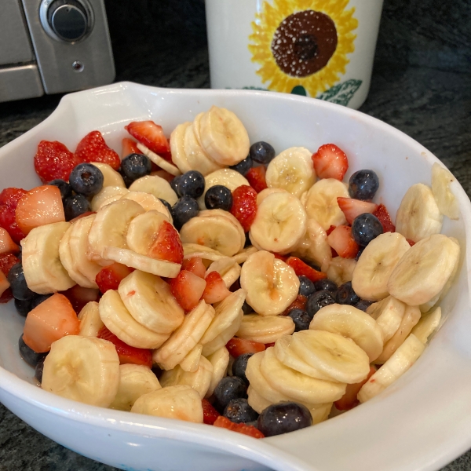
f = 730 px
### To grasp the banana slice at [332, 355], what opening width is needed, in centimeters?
3.2 centimeters

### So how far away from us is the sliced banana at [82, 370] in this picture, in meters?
0.282 meters

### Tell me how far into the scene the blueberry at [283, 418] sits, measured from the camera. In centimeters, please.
26.4 centimeters

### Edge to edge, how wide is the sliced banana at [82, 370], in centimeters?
2.9 centimeters

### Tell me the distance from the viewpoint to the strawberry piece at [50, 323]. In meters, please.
0.304 meters

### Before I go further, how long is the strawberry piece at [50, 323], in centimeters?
2.5 centimeters

